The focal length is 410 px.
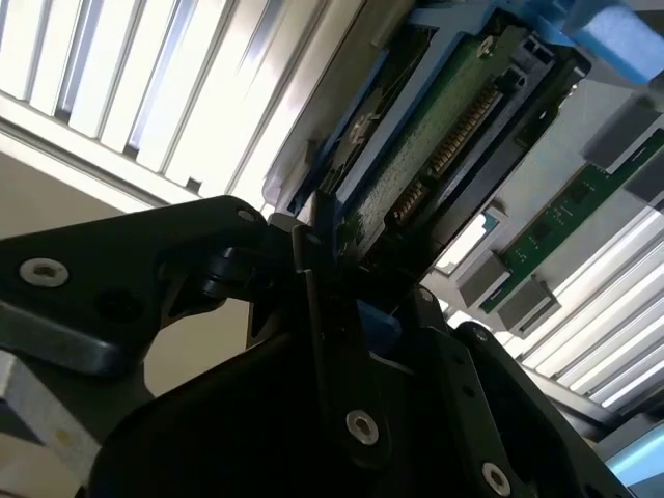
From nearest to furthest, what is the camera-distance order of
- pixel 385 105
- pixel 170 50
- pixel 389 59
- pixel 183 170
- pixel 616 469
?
pixel 385 105, pixel 389 59, pixel 170 50, pixel 183 170, pixel 616 469

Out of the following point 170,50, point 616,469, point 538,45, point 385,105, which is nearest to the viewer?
point 538,45

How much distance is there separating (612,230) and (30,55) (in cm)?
35.4

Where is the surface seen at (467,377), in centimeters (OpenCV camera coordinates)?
(3.0, 2.8, 8.9)

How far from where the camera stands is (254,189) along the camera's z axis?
0.260 m

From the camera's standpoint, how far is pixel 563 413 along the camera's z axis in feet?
1.177

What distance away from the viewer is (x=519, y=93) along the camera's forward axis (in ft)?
0.296

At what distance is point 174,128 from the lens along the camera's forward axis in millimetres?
240

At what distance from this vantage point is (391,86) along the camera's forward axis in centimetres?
15.4

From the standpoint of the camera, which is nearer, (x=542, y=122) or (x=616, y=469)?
(x=542, y=122)

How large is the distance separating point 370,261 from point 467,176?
0.035 meters

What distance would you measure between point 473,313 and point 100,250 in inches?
10.32

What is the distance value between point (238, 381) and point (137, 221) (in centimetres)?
4.2

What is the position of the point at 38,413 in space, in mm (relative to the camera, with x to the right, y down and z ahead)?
(-44, 25, 61)

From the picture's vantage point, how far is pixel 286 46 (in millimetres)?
214

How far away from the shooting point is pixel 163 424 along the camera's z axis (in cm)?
6.0

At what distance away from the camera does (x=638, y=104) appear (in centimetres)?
21.4

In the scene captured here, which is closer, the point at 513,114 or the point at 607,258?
the point at 513,114

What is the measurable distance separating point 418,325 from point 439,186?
0.036 meters

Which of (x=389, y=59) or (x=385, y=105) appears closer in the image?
(x=385, y=105)

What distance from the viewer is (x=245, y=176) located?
0.837ft

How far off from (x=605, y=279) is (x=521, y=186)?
0.348ft

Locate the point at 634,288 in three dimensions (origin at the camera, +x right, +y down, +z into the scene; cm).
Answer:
(21.3, 2.9, 28.4)
